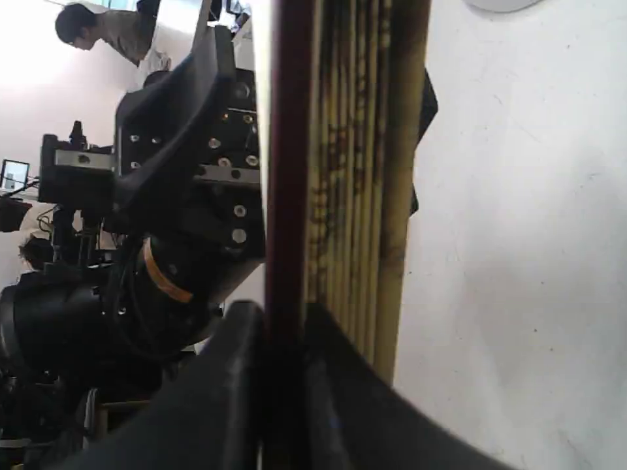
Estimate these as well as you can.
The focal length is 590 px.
Operator: How far is pixel (79,66) away from the outer maroon rib at (285,196) (mm)? Number only.
Robot: 3964
Operator: Estimate the distance from the camera to the outer maroon rib at (285,196). Report lengths in mm. Number only.
Robot: 94
Operator: Compare the depth of pixel (210,279) and pixel (79,66). Which is farther?
Robot: pixel (79,66)
Operator: What's the distance to pixel (204,241) from the camera position (mm)? Number only.
Robot: 242
Operator: Report the point-to-point distance between pixel (463,89) and pixel (87,102). Report lengths in mm. Number only.
Robot: 3669
Operator: How far does pixel (174,36) lie from the point of view of this shot (mm)? Number only.
Robot: 1862
Operator: Give me the depth of pixel (87,102). Report lengths in mm. Number only.
Robot: 3628
